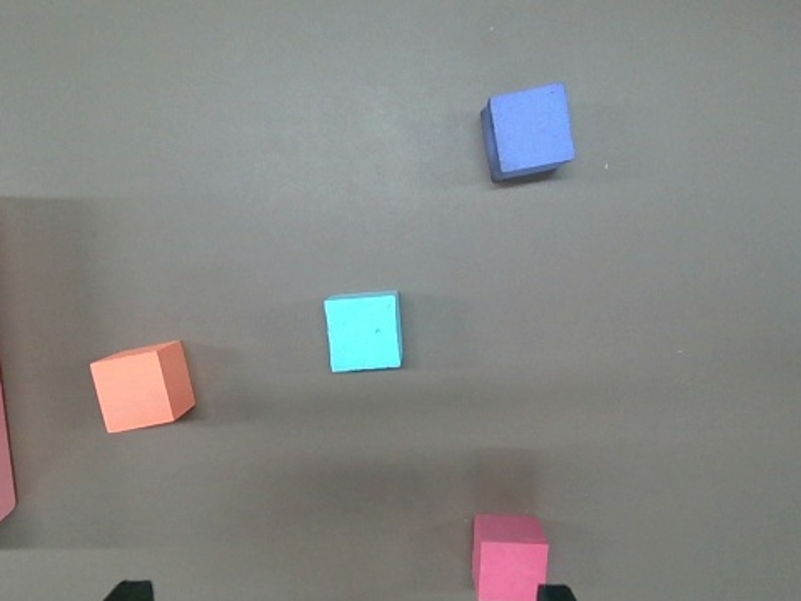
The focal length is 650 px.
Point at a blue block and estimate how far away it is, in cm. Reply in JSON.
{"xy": [526, 122], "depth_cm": 49.9}
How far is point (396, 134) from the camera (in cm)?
56.0
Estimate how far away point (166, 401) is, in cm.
54.3
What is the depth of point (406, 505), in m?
0.62
